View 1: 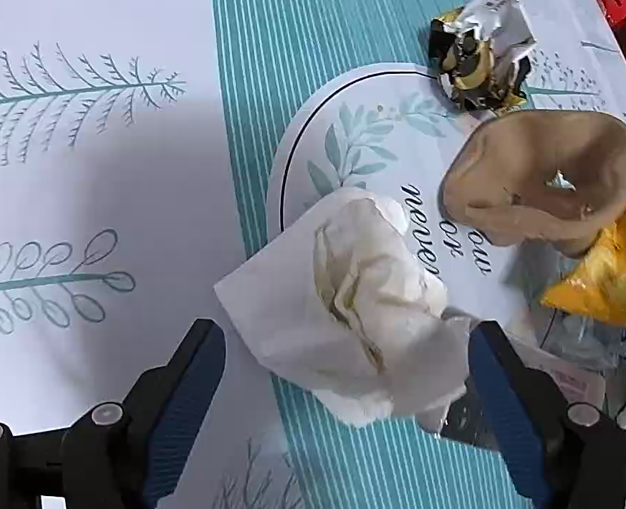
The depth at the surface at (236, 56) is 20 cm.
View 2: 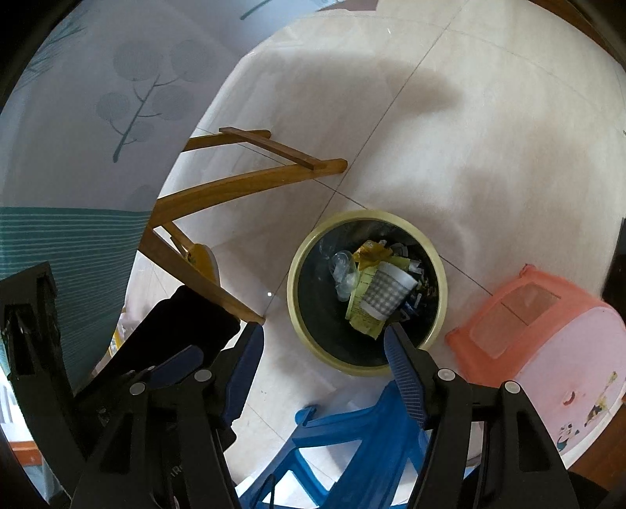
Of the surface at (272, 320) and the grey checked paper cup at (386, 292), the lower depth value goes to the grey checked paper cup at (386, 292).
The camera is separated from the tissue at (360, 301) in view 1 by 13 cm.
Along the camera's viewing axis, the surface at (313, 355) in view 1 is 14 cm out.
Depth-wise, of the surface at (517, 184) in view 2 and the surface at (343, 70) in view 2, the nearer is the surface at (517, 184) in view 2.
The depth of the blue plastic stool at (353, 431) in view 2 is 41 cm.
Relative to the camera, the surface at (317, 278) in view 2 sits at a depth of 47 cm.
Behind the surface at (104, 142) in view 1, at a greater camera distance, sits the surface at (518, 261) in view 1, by 7 cm.
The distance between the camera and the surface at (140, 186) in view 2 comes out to 14 cm.
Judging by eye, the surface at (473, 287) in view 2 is 50 cm from the camera.
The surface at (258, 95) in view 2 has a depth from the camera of 86 cm.
